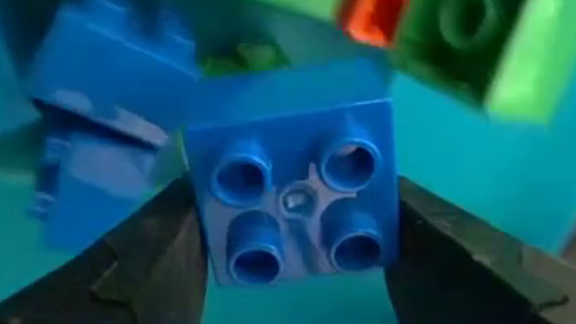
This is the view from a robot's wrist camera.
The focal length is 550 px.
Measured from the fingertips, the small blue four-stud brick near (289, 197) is 0.023 metres away.
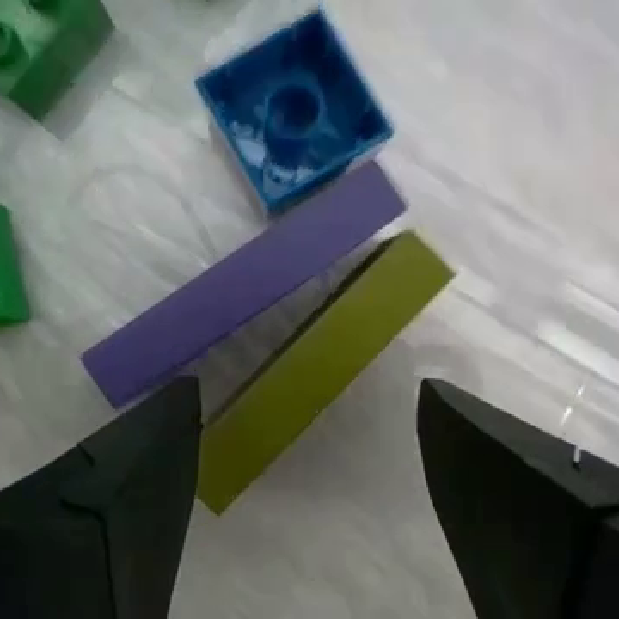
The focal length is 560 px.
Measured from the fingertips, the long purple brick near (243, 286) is 0.031 metres away.
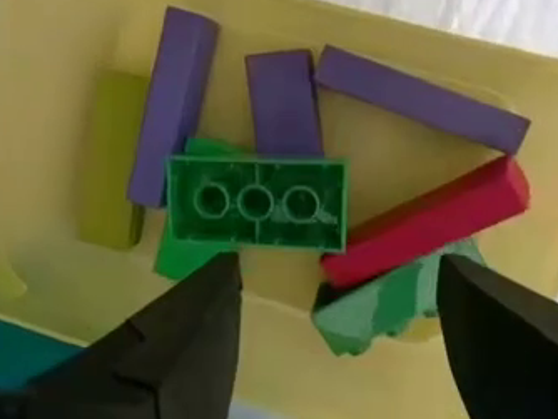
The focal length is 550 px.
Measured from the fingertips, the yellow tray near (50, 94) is 0.161 metres away.
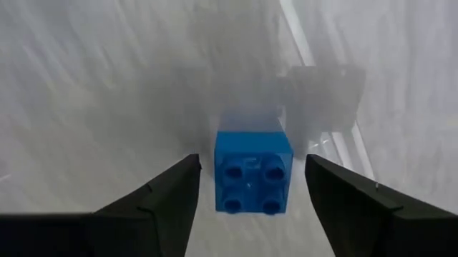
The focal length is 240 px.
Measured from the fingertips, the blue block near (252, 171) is 0.012 metres away.
